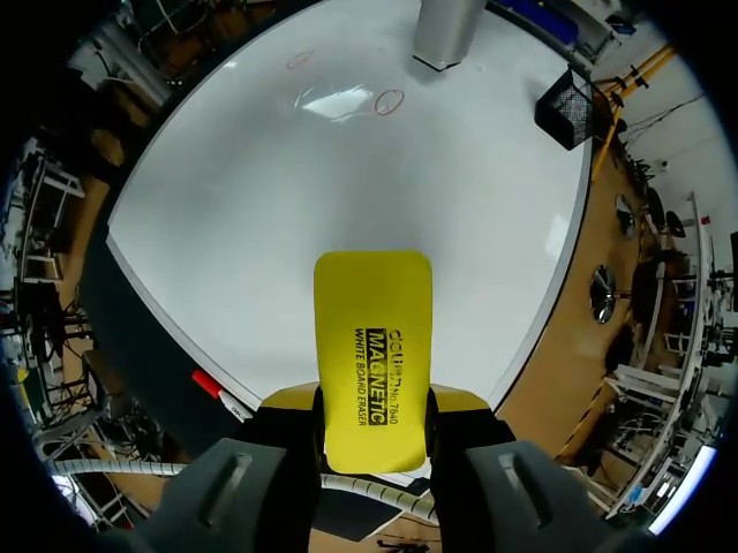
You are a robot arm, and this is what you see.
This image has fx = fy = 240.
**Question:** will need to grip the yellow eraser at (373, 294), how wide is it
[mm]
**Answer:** 43 millimetres

